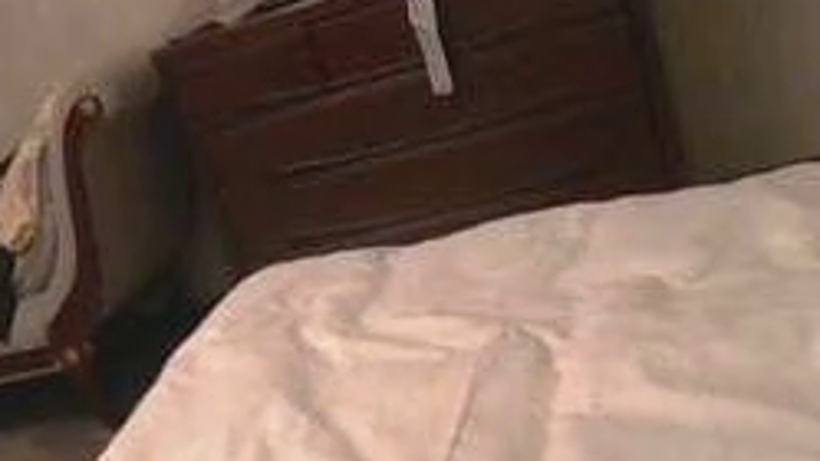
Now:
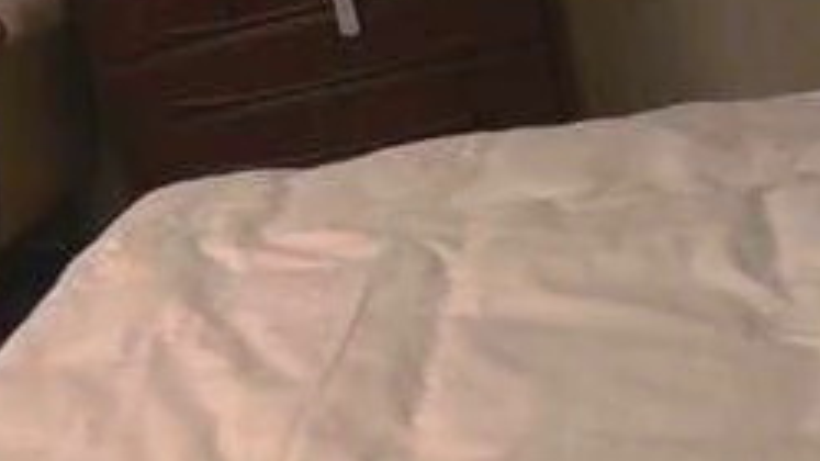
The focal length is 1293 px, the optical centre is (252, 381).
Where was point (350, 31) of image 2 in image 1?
[444, 89]
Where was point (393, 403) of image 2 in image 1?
out of view
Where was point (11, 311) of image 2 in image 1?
[116, 379]
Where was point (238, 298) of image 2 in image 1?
[343, 393]
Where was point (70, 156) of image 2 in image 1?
[170, 223]
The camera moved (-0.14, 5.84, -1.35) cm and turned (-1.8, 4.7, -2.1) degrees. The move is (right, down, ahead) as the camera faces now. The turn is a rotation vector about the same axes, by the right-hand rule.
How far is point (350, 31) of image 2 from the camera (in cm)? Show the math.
Match in image 1: (444, 89)
Lens distortion: small
With the camera's turn undone = (444, 89) rotated by (1.8, -4.7, 2.1) degrees = (349, 54)
Shift in y = 54 - 31 = 23 px
Pixels from centre = 54 - 381 = -327 px
Depth = (focal length × move down - pixels from centre × move ahead) / shift = (1293 × 5.84 - (-327) × (-1.35)) / 23 = (7551.12 - 441.45) / 23 = 7109.67 / 23 = 309.1 cm
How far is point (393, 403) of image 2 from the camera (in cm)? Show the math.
Match in image 1: out of view, so can't triangulate
Depth ≈ 98.4 cm
